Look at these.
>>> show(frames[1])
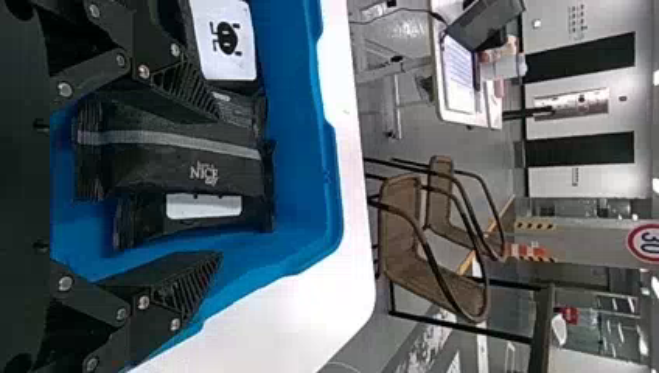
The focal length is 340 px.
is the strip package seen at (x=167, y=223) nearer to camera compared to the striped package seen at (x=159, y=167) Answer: nope
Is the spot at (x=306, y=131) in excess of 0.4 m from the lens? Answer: nope
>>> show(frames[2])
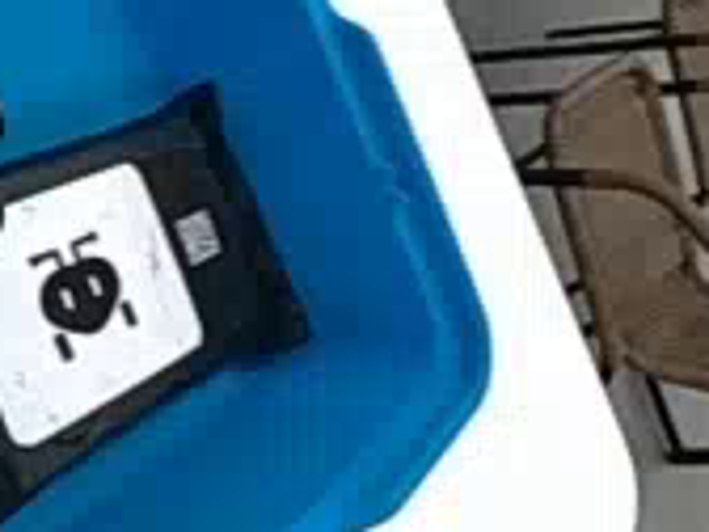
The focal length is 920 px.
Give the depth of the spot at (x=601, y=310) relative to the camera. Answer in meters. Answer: By my estimate, the spot at (x=601, y=310) is 1.286 m from the camera.
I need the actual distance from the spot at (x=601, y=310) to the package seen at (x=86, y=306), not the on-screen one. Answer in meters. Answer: Measured point to point, the spot at (x=601, y=310) and the package seen at (x=86, y=306) are 1.120 m apart.
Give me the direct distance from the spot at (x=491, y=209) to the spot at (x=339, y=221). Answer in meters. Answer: As the crow flies, the spot at (x=491, y=209) to the spot at (x=339, y=221) is 0.182 m.
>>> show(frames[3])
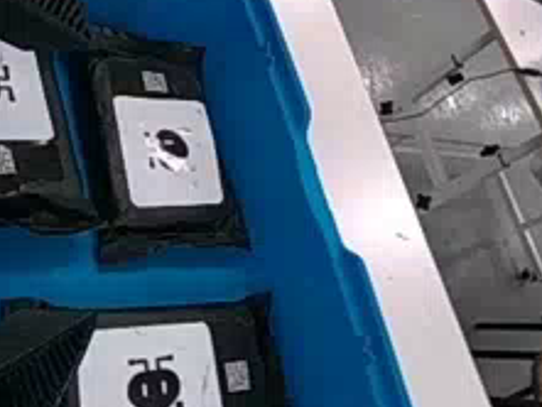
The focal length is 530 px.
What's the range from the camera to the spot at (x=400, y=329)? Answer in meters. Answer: The spot at (x=400, y=329) is at a depth of 0.404 m.
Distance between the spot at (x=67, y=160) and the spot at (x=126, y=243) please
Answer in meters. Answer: The distance of the spot at (x=67, y=160) from the spot at (x=126, y=243) is about 0.052 m.
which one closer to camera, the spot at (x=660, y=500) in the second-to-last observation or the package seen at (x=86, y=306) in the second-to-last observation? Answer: Between the spot at (x=660, y=500) in the second-to-last observation and the package seen at (x=86, y=306) in the second-to-last observation, the one more in the foreground is the package seen at (x=86, y=306) in the second-to-last observation.
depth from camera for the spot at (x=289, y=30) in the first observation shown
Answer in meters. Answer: From the lens, the spot at (x=289, y=30) in the first observation shown is about 0.314 m away.
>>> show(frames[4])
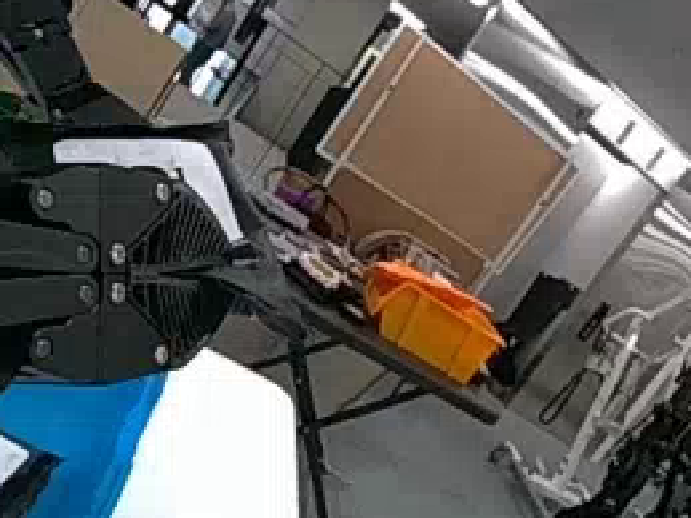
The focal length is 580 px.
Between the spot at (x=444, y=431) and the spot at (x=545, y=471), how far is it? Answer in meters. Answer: Between the spot at (x=545, y=471) and the spot at (x=444, y=431), the distance is 0.725 m.
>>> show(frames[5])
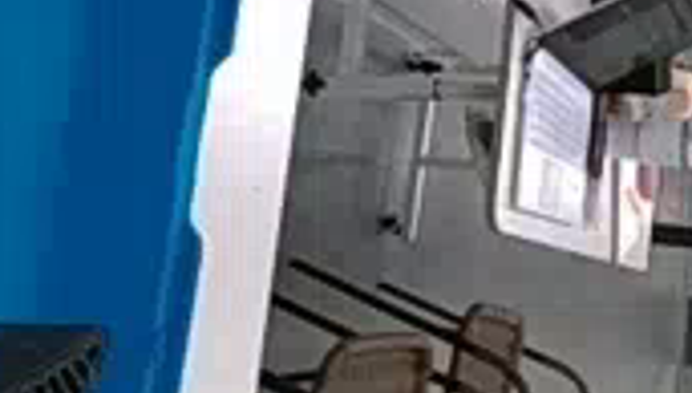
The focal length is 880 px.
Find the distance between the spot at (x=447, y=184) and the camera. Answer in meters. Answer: The spot at (x=447, y=184) lies at roughly 2.875 m from the camera.
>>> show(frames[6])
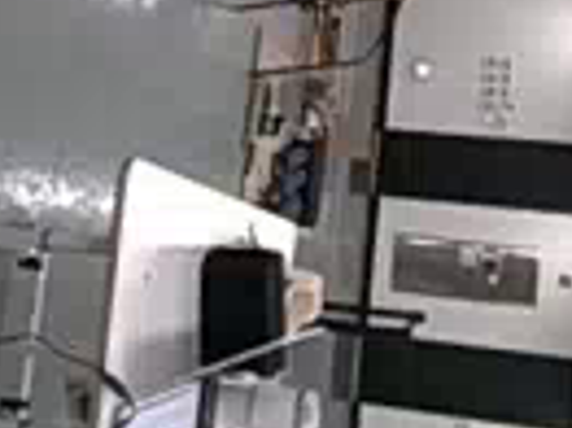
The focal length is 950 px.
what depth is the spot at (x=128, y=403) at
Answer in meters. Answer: The spot at (x=128, y=403) sits 1.218 m from the camera.
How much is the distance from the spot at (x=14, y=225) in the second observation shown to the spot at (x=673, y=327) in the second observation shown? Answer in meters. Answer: The estimated distance from the spot at (x=673, y=327) in the second observation shown to the spot at (x=14, y=225) in the second observation shown is 1.293 m.
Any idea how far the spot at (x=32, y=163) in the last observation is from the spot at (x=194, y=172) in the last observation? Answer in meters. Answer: The Euclidean distance from the spot at (x=32, y=163) in the last observation to the spot at (x=194, y=172) in the last observation measures 1.495 m.
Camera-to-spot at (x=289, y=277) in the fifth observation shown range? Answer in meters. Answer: Along the camera's viewing axis, the spot at (x=289, y=277) in the fifth observation shown is 2.101 m out.
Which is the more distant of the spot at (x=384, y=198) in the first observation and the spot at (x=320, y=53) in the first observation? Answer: Checking the spot at (x=384, y=198) in the first observation against the spot at (x=320, y=53) in the first observation, the farther from the camera turns out to be the spot at (x=384, y=198) in the first observation.
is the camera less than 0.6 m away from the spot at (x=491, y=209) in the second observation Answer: yep
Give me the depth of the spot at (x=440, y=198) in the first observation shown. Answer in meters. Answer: In camera coordinates, the spot at (x=440, y=198) in the first observation shown has a depth of 1.867 m.
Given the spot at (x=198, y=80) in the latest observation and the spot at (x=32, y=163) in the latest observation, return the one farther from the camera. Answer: Of the spot at (x=198, y=80) in the latest observation and the spot at (x=32, y=163) in the latest observation, the one with the larger depth is the spot at (x=198, y=80) in the latest observation.
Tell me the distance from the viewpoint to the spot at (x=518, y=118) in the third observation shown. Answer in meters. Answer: The depth of the spot at (x=518, y=118) in the third observation shown is 2.867 m.
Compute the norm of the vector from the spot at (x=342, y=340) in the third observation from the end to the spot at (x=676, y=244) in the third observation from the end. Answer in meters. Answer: The distance separating the spot at (x=342, y=340) in the third observation from the end and the spot at (x=676, y=244) in the third observation from the end is roughly 4.535 m.
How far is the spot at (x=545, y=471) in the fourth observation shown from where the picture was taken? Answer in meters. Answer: From the lens, the spot at (x=545, y=471) in the fourth observation shown is about 3.408 m away.
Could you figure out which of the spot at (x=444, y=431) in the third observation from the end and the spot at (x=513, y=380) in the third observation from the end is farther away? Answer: Checking the spot at (x=444, y=431) in the third observation from the end against the spot at (x=513, y=380) in the third observation from the end, the farther from the camera turns out to be the spot at (x=513, y=380) in the third observation from the end.
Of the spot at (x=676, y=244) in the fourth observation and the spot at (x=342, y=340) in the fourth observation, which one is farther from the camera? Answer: Of the spot at (x=342, y=340) in the fourth observation and the spot at (x=676, y=244) in the fourth observation, the more remote from the camera is the spot at (x=676, y=244) in the fourth observation.
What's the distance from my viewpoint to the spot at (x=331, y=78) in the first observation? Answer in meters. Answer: The picture puts the spot at (x=331, y=78) in the first observation at a depth of 0.461 m.
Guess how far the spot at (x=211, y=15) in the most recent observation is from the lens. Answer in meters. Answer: The spot at (x=211, y=15) in the most recent observation lies at roughly 4.018 m from the camera.
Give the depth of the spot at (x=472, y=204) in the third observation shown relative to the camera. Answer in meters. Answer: The spot at (x=472, y=204) in the third observation shown has a depth from the camera of 2.125 m.
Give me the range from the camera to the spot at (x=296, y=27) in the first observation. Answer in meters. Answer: The spot at (x=296, y=27) in the first observation appears at a camera distance of 0.310 m.
